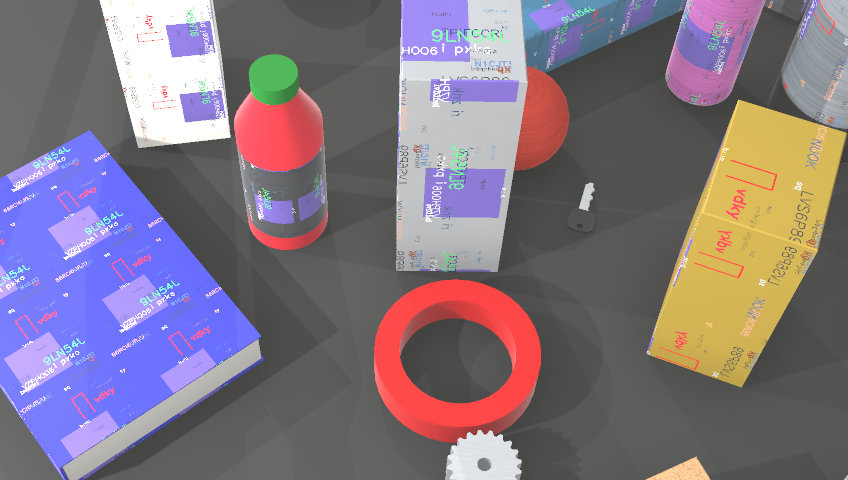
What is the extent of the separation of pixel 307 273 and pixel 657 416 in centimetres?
25.7

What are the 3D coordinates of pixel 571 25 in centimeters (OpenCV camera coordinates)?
(11.3, -16.4, 91.8)

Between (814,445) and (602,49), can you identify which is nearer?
(814,445)

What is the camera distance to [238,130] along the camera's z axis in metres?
0.77

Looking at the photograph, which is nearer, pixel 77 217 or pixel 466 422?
pixel 466 422

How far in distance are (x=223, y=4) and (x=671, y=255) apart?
0.41 m

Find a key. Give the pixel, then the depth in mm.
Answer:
(582,213), 871 mm

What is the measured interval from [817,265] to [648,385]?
0.537ft

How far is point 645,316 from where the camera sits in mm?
828

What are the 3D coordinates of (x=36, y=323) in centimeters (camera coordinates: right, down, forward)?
(-24.9, 5.4, 77.2)

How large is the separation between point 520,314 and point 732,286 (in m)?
0.15

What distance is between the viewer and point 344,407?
782 mm

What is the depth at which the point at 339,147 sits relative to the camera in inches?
35.46

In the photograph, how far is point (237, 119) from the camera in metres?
0.77

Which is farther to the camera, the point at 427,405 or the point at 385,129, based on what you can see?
the point at 385,129

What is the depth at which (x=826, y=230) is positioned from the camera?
2.867ft

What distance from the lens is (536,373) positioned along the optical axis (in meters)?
0.77

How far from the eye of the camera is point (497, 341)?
0.81 metres
